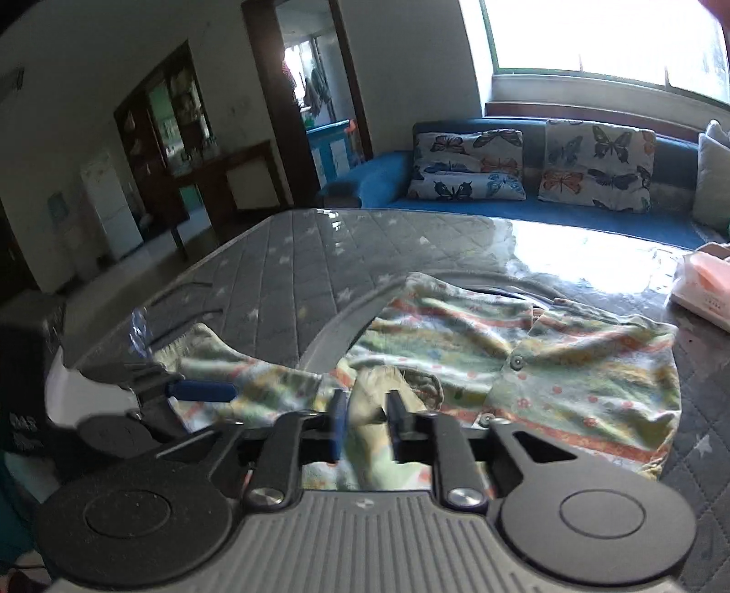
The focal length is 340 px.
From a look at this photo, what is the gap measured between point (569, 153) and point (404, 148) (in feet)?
3.515

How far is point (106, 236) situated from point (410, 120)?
4.061m

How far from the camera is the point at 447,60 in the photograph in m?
1.544

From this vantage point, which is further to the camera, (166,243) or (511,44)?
(166,243)

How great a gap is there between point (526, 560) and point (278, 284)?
507 mm

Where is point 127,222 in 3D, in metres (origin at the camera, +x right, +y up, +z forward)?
(-3.278, 1.271, 3.731)

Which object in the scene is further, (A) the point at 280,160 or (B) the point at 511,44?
(A) the point at 280,160

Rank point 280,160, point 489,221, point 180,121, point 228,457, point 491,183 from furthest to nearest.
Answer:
point 180,121, point 280,160, point 491,183, point 489,221, point 228,457

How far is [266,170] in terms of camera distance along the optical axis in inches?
106.38

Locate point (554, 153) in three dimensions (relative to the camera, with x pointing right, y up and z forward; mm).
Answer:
(967, 820, 1393)

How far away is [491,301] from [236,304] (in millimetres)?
361

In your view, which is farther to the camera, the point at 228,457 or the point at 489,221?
the point at 489,221

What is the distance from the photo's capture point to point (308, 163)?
8.968 ft

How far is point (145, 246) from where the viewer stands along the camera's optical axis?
393.4cm

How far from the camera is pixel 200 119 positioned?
9.475 feet

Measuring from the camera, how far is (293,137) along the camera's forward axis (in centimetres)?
255.5

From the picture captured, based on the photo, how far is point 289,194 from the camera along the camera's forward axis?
9.209ft

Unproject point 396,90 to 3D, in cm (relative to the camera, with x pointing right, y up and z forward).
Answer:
(20.4, 142.3, 180.9)

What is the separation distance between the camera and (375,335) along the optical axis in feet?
1.207

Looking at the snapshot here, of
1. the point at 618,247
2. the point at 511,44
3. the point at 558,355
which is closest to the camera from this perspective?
the point at 558,355

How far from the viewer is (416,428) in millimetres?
96

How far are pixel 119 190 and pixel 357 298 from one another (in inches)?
191.17

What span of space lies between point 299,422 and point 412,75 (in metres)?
2.224
